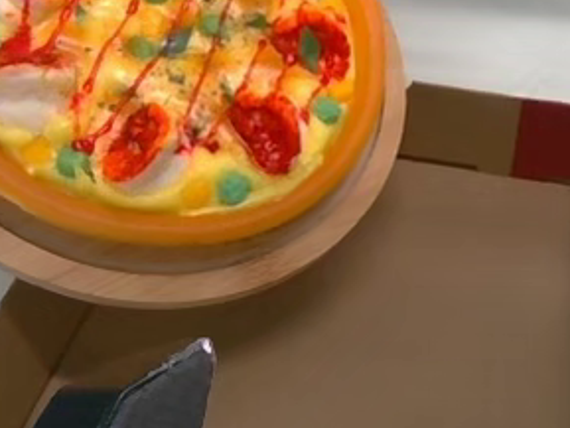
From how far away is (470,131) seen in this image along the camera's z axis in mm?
356

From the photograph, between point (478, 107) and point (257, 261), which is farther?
point (478, 107)

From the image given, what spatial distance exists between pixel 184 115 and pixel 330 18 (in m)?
0.07

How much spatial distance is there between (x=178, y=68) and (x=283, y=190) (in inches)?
2.17

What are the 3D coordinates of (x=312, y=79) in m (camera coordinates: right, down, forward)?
(0.011, -0.049, 0.293)

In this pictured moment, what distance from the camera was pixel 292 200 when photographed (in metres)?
0.27

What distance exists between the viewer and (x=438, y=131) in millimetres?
362

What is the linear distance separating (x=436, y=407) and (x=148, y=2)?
178 millimetres

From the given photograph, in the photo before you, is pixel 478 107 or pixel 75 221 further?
pixel 478 107

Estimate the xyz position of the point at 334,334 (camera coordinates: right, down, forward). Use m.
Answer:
(0.020, 0.048, 0.309)

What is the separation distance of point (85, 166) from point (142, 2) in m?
0.07

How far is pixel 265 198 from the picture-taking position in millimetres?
272

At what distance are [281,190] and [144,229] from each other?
4.7cm

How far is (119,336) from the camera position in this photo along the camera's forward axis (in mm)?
320

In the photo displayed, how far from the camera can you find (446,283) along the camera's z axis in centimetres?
32.2

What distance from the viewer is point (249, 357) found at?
0.30 meters

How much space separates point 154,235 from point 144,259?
1.2 centimetres

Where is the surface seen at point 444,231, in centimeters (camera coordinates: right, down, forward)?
(7.1, 0.8, 34.3)

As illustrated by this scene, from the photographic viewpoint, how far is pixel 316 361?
0.985 feet

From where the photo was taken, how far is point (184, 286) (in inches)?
10.59
